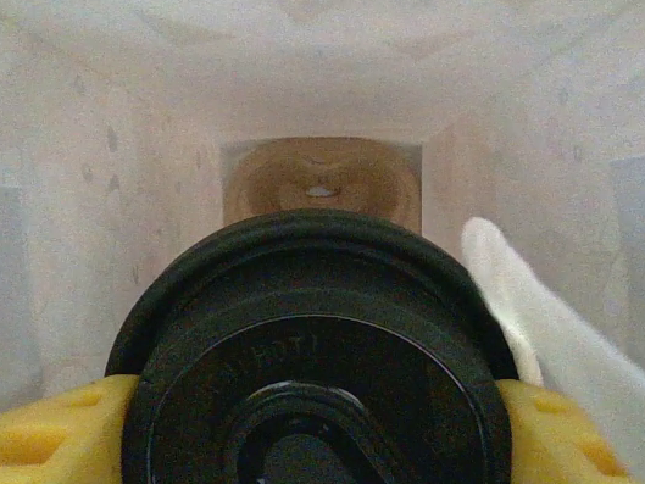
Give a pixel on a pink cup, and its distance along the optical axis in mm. This image doesn't seem to have a pink cup in it.
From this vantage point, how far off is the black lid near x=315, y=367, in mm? Maybe 78 millimeters.
